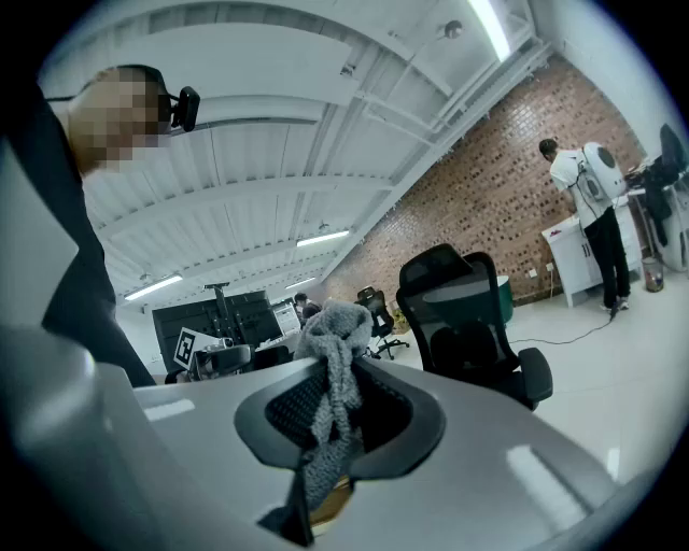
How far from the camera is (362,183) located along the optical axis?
8.871 ft

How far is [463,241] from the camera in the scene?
2.317 meters

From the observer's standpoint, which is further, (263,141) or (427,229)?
(427,229)

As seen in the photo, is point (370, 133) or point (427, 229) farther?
point (427, 229)

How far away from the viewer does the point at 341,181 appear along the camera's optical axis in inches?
98.19

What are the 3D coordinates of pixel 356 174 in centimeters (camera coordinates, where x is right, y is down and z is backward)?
(26.4, -179.0, -265.2)

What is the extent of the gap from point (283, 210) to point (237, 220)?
797 millimetres

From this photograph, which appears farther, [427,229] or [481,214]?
[427,229]

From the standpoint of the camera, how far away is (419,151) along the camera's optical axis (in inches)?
93.50

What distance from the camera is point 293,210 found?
109.36 inches

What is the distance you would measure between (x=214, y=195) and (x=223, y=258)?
70.06 inches

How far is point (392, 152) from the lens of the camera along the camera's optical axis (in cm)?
238.1

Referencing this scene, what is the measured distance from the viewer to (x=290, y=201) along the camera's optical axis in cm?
253.1

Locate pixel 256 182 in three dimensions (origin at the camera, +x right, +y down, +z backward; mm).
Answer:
(-1132, -1223, -1849)

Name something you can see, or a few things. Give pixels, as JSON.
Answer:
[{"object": "small grey cloth", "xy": [331, 371]}]

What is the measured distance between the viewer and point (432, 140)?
201.9cm

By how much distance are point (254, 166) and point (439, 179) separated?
282.9 cm

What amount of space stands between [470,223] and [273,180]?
9.912ft
